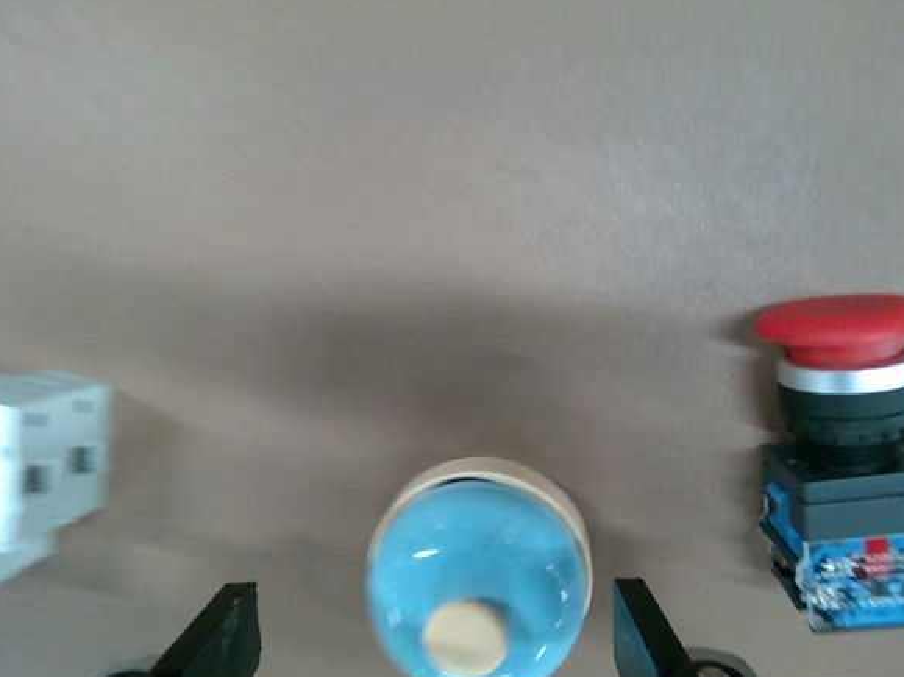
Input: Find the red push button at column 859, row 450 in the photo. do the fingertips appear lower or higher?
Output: Lower.
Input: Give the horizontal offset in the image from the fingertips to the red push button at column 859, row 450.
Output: 10.0 centimeters right.
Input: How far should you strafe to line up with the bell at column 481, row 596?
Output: 1.2 centimeters right.
